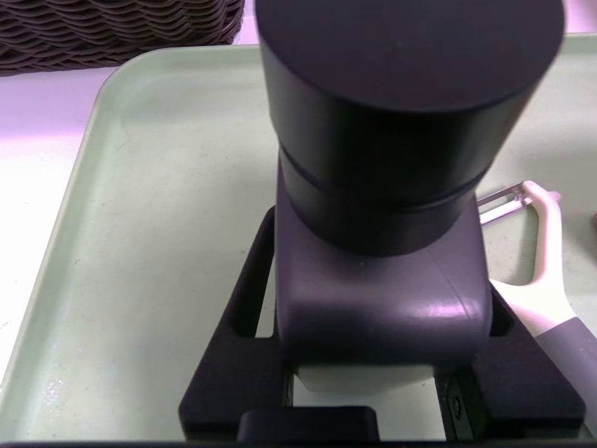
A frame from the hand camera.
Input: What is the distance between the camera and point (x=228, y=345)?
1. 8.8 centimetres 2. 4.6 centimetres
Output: 1
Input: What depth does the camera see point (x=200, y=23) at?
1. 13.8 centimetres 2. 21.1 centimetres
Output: 2
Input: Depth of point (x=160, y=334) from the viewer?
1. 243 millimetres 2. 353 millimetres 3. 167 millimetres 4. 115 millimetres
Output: 3
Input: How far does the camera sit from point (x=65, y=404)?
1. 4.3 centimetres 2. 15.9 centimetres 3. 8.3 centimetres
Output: 2
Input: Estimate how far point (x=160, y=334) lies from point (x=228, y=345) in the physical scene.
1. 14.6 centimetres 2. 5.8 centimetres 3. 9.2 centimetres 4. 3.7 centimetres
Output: 3
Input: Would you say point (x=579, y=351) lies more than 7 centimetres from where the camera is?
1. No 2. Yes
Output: 2
